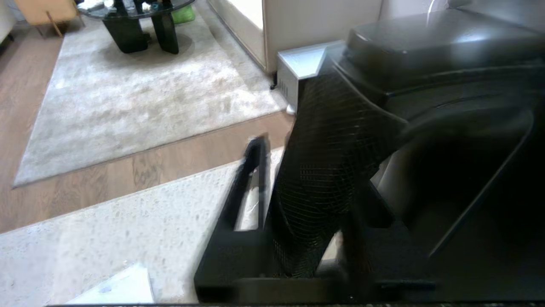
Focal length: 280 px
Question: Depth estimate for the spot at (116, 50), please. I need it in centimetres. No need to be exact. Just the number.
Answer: 259

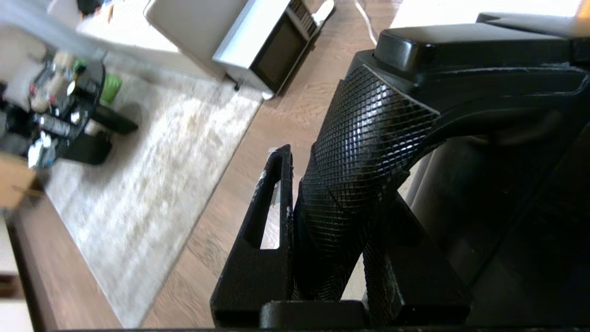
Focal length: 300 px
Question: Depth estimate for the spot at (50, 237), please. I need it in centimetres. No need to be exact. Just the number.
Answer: 260

